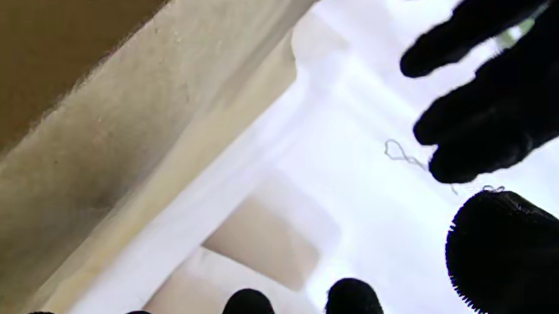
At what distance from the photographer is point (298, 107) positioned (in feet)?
2.225

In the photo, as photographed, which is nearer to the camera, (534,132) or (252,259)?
(534,132)

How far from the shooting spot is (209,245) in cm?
55.1

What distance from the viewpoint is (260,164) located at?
619mm

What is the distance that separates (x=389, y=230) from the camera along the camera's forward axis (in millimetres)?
640

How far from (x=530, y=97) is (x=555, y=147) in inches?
28.21

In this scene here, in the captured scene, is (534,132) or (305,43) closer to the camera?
(534,132)

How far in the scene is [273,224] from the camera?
1.939 feet

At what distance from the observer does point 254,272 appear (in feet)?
1.800

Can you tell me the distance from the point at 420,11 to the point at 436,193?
0.343m

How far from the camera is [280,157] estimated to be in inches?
24.99

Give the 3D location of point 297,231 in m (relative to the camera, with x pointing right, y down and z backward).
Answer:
(0.022, 0.098, -0.599)

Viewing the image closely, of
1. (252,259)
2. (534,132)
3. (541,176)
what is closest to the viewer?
(534,132)

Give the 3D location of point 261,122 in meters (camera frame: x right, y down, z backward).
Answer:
(-0.028, -0.047, -0.647)

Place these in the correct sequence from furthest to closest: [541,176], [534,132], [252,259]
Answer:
[541,176]
[252,259]
[534,132]

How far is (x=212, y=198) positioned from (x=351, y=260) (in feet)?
0.657

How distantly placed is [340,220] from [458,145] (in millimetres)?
463

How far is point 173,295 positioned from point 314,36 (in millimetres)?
456

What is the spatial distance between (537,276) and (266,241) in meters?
0.524

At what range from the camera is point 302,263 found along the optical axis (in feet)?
1.916

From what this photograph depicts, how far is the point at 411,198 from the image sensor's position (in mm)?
673

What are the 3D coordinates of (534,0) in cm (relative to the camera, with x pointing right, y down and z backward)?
(10.0, -6.1, -19.3)

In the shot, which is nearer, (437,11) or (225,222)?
(225,222)
